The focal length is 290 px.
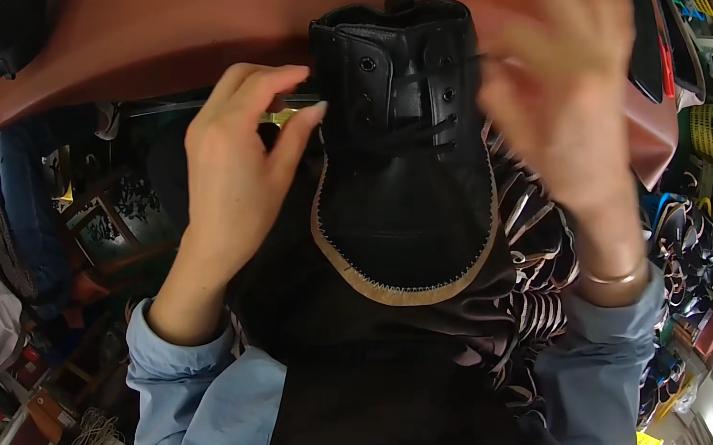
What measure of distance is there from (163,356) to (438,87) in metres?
0.281

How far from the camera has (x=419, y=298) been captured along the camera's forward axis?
26.3 centimetres

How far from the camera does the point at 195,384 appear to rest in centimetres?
19.6

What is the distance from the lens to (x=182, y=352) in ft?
0.593

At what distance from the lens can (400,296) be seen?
0.874 ft

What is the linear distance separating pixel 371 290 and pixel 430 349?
88 mm

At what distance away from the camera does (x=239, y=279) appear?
1.090 ft

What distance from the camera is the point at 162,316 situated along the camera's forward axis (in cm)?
18.1

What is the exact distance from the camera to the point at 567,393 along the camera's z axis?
0.161 meters

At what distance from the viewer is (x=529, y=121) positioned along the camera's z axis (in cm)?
10.9

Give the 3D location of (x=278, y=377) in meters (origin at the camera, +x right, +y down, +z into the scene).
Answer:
(-0.056, 0.113, 0.187)

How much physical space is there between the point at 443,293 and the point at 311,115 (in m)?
0.189

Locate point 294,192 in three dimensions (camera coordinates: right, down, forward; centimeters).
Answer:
(-6.7, -3.3, 31.5)

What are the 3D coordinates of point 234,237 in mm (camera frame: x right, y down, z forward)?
(-64, 8, 145)

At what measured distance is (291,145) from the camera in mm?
157
